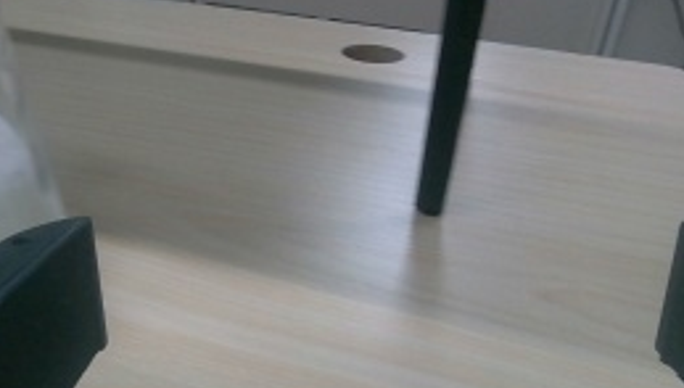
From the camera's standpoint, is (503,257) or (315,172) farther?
(315,172)

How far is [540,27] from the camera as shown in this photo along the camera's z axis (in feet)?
5.172

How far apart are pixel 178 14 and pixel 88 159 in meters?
0.297

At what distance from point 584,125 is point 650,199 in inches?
3.61

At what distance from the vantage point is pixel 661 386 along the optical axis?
0.634 feet

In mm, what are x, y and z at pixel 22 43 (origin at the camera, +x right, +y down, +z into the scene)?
(-255, -120, 448)

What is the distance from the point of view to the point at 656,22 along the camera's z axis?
1.489 m

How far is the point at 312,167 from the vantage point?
306mm

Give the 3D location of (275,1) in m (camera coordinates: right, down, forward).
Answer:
(-0.204, -0.591, 1.760)

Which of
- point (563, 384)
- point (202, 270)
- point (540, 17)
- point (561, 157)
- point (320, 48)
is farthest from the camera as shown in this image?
point (540, 17)

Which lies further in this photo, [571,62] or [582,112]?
[571,62]

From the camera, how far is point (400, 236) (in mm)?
258

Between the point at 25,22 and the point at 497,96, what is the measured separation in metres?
0.409

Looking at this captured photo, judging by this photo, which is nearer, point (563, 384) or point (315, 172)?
point (563, 384)

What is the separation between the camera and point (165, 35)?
490mm

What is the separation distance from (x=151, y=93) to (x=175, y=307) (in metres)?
0.214

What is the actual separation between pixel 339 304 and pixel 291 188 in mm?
87

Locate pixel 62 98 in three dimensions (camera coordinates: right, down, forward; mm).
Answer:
(-179, -61, 361)

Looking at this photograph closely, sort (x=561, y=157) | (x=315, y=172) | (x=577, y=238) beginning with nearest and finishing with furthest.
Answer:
1. (x=577, y=238)
2. (x=315, y=172)
3. (x=561, y=157)

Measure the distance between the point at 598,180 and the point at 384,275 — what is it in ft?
0.507

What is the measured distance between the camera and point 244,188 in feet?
0.929

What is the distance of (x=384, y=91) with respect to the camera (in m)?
0.411

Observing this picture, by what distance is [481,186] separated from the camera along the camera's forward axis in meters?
0.303
